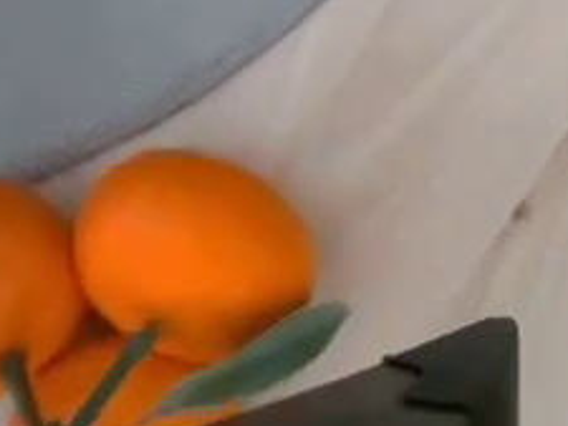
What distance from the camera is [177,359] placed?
0.507ft

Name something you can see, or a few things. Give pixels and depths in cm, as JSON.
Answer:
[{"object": "small oranges", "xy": [59, 296], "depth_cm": 16.1}]

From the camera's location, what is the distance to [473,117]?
17.5 cm

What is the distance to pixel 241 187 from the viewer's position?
0.502 ft

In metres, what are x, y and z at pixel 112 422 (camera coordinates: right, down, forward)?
(-0.028, 0.036, 0.150)

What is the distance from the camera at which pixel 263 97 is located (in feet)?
0.588

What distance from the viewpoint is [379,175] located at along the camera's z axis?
0.179m

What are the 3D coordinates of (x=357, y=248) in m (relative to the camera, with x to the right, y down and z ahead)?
(0.016, 0.008, 0.183)

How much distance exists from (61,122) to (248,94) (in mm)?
38

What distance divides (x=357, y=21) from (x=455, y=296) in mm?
64

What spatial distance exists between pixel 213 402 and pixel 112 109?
0.067 m

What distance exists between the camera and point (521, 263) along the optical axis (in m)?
0.180

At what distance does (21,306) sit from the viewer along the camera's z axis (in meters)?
0.158

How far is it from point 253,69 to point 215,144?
1.8 centimetres

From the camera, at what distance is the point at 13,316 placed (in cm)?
15.7
